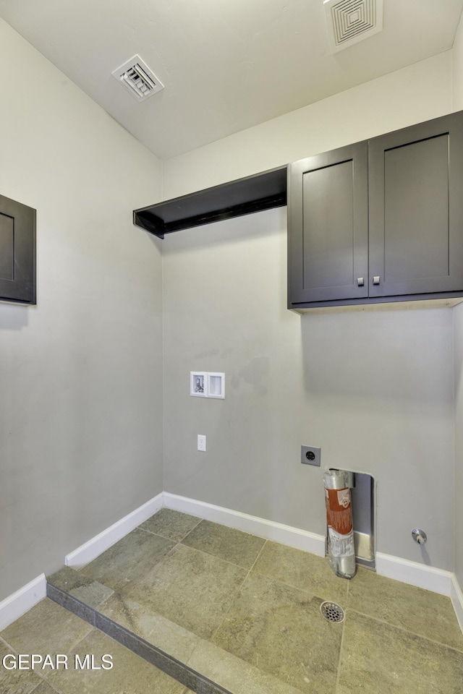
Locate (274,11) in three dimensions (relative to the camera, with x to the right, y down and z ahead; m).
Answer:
(0.19, -1.50, 1.31)

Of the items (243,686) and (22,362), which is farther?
(22,362)

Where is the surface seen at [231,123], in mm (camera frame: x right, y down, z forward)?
(-2, -1482, 1945)

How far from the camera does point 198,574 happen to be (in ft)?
5.29

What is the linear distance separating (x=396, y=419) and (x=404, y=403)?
101mm

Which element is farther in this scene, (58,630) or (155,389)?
(155,389)

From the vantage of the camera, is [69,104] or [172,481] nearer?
[69,104]

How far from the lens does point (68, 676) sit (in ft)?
3.71

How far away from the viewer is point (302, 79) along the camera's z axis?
5.35ft

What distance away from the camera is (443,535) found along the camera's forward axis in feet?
4.88

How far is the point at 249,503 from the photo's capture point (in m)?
1.99

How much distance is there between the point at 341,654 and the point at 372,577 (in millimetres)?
531

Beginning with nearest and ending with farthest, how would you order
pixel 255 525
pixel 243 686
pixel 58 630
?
pixel 243 686 < pixel 58 630 < pixel 255 525

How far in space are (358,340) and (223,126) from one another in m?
1.66

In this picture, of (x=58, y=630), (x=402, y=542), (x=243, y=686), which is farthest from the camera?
(x=402, y=542)

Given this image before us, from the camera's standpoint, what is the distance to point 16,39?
141cm

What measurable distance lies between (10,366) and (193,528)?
154 centimetres

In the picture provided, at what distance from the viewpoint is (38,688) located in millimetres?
1086

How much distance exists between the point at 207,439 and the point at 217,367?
0.54 metres

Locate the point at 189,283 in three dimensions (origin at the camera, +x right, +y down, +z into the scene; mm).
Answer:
(-322, -487, 2229)

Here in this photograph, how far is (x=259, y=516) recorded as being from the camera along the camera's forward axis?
1959 mm

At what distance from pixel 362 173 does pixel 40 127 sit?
164cm

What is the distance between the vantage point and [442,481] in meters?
1.50
